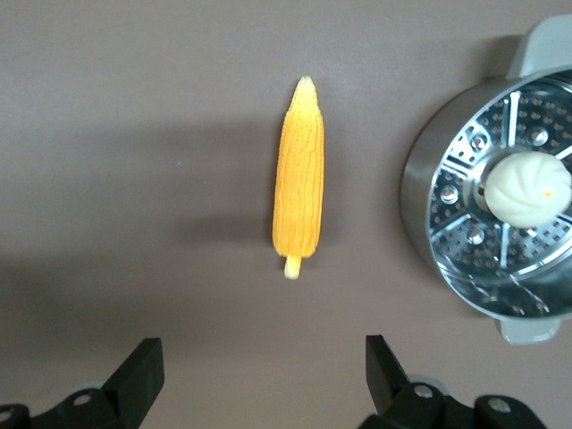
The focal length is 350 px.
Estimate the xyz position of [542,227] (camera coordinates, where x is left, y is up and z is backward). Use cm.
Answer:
(-29.3, -1.3, -39.4)

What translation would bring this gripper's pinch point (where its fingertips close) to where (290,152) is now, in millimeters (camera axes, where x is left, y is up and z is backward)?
(-13, 121, -170)

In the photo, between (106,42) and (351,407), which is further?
(351,407)

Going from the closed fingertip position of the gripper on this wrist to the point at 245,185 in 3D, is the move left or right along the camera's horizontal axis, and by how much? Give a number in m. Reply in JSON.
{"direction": "left", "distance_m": 0.036}

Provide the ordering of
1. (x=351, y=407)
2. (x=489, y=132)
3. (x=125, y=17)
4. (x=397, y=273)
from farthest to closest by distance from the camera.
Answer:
(x=351, y=407) > (x=397, y=273) > (x=489, y=132) > (x=125, y=17)

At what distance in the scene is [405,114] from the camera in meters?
0.359

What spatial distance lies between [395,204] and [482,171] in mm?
99

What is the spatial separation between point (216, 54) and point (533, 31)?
276 mm

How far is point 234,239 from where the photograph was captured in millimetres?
399

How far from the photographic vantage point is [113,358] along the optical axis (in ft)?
1.461

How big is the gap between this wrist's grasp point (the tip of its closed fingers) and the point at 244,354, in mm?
308

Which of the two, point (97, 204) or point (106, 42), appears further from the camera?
point (97, 204)

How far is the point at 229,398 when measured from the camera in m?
0.465

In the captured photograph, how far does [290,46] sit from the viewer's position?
0.339 meters

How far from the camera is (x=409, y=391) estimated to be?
0.344 feet

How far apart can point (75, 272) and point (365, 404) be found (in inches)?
16.20

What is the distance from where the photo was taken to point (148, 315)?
427 millimetres

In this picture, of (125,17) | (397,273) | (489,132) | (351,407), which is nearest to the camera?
(125,17)

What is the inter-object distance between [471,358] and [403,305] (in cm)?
12.7

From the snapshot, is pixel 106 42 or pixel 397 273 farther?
pixel 397 273

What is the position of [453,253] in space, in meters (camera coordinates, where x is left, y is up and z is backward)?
(-0.194, -0.044, -0.404)

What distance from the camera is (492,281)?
0.407 meters

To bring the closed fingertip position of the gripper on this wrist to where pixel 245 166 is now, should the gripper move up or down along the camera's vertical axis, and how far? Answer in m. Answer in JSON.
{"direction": "up", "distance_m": 0.113}

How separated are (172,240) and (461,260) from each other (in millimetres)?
339

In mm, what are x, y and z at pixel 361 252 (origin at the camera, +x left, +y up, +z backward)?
(-86, -43, -404)

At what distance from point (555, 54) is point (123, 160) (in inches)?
16.24

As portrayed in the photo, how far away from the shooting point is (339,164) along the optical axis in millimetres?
374
